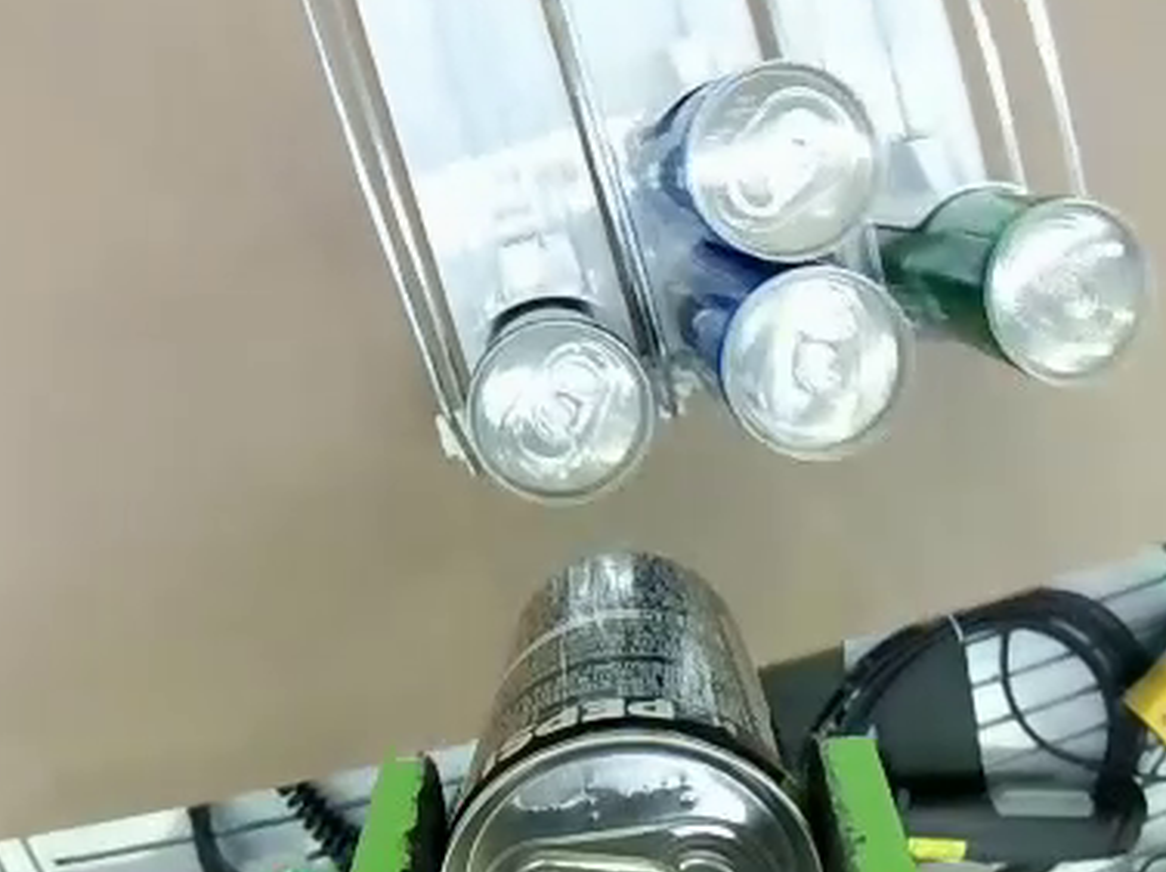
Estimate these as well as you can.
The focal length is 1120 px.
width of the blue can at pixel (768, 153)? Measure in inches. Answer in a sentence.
The real-world width of the blue can at pixel (768, 153) is close to 2.1 in.
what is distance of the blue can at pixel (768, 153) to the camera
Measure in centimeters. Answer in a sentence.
In camera coordinates, the blue can at pixel (768, 153) has a depth of 27.3 cm.
